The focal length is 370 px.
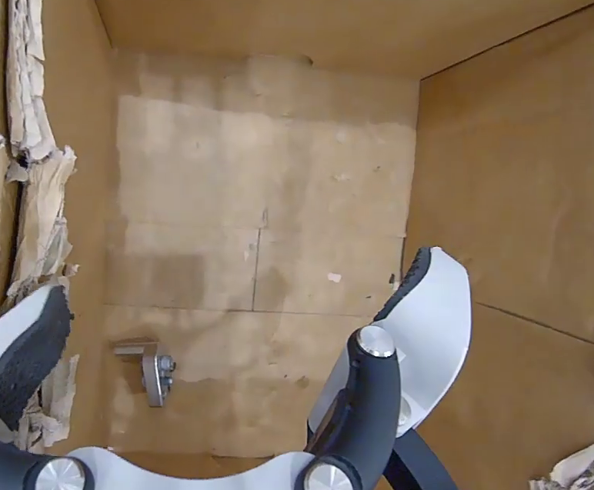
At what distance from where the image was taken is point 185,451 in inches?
11.00

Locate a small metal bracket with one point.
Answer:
[152,371]

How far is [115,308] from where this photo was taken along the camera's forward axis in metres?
0.253

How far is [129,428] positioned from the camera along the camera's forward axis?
10.37 inches

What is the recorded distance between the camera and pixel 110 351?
253mm

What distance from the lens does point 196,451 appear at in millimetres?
283
